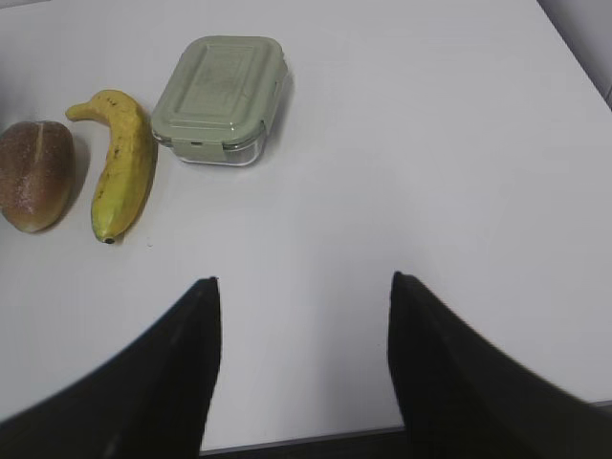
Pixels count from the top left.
Question: Depth to pixel (386,297), please. Measure in mm. Format: JSON
Answer: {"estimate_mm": 361}

Question: What's the camera's distance to pixel (120,337) (mm)? Format: JSON
Answer: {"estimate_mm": 366}

Question: Distance from camera to pixel (13,62) minus distance to pixel (487,403): what is it (mm)? Format: JSON
Answer: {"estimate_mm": 514}

Question: depth of pixel (538,180)
Measure in mm. Format: JSON
Answer: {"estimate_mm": 408}

Question: which of pixel (391,66) and pixel (104,252) does the camera see from farther away
Format: JSON
Answer: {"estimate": "pixel (391,66)"}

